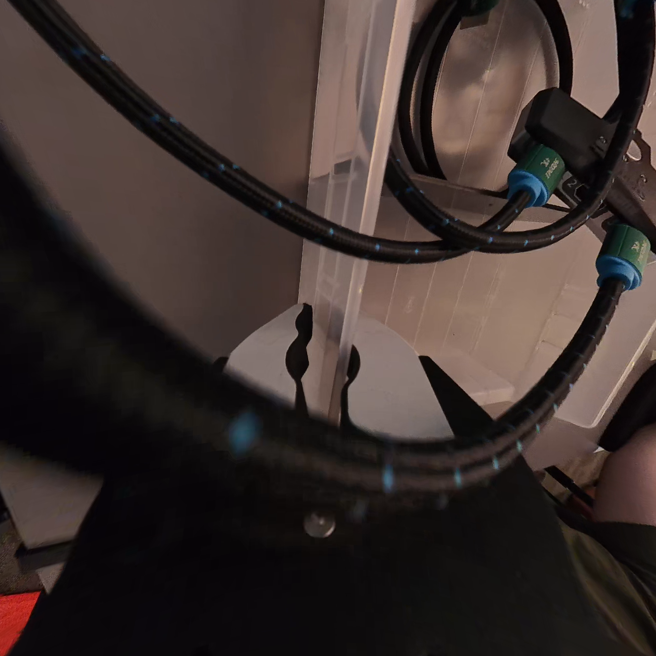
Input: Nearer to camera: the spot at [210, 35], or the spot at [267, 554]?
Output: spot at [267, 554]
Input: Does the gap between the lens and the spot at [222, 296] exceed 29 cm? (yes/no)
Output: No.
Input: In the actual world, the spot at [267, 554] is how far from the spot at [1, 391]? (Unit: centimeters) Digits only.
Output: 9.3
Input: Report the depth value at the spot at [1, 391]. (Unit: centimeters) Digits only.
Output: 8.0
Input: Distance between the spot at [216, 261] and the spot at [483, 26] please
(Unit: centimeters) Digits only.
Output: 21.0
